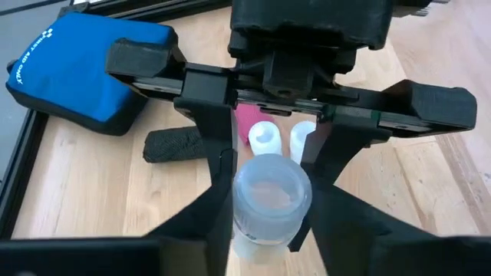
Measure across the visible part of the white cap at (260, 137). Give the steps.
Real span ≈ 3.1 cm
Endpoints: (248, 138), (280, 137)
Apparent span = √((280 - 248)² + (138 - 137)²) = 32 px
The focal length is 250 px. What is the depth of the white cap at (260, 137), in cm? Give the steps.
Distance from the camera = focal length · real span / apparent span = 250 · 3.1 / 32 = 24.2 cm
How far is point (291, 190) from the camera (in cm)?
9.9
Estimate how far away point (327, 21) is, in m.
0.077
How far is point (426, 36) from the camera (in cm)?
33.0
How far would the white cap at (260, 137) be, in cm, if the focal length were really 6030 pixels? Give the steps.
Distance from the camera = focal length · real span / apparent span = 6030 · 3.1 / 32 = 584.2 cm
